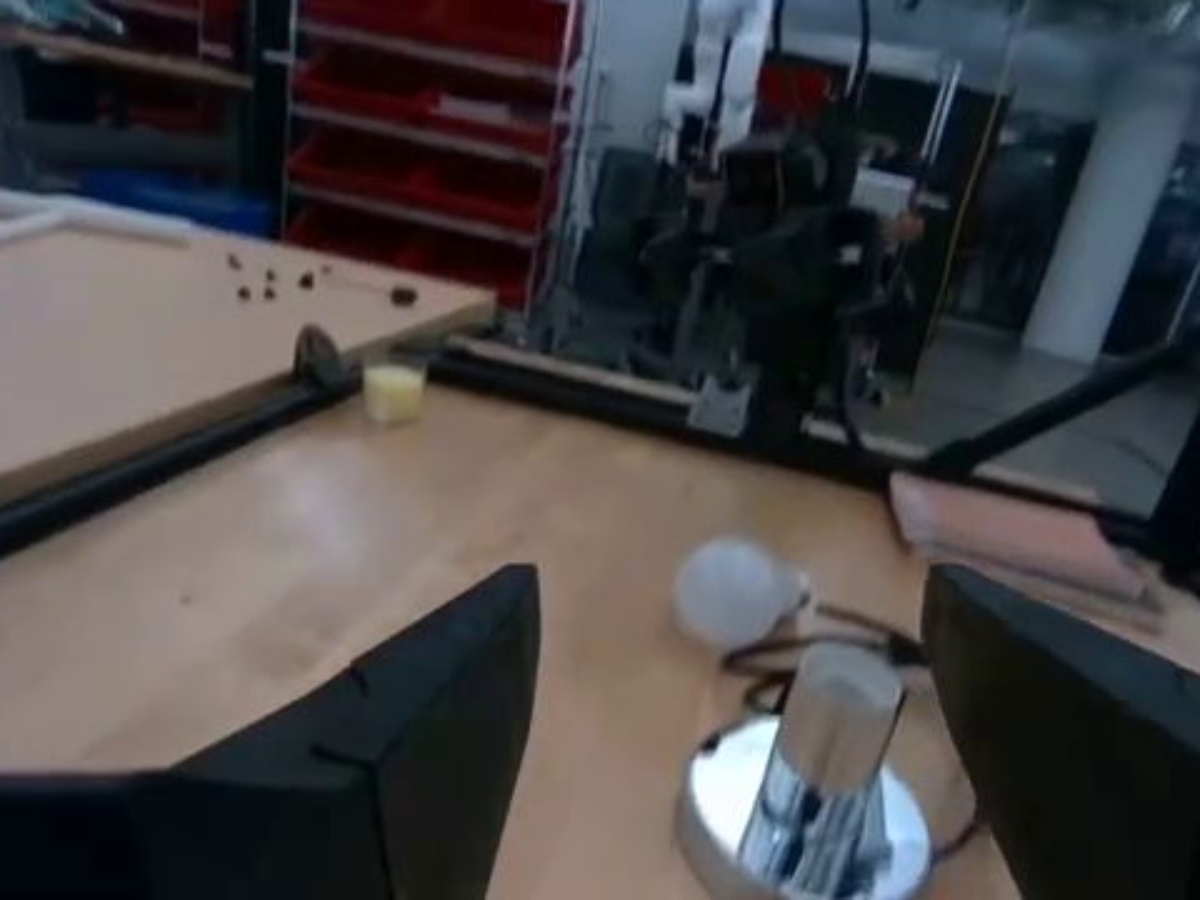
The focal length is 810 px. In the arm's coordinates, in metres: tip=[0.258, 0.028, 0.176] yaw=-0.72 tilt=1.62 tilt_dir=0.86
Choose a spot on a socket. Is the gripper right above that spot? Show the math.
Socket: pixel (813, 788)
Spot straight below the gripper: below the image
Error right in the image ≈ 0.081 m
Error up in the image ≈ 0.152 m
Image right, in the arm's axes = (cos(yaw), sin(yaw)) = (cos(-0.72), sin(-0.72)) = (0.752, -0.659)
Image up, in the arm's axes = (-sin(yaw), cos(yaw)) = (0.659, 0.752)
Move = error right × image right + error up × image up = 0.081 × (0.752, -0.659) + 0.152 × (0.659, 0.752) = (0.161, 0.061) m
Target = tip + move = (0.258, 0.028) + (0.161, 0.061) = (0.419, 0.089) m
Distance to move = √(0.161² + 0.061²) = 0.172 m
Lined up (within 0.02 m)? 0.172 ≥ 0.02, so no
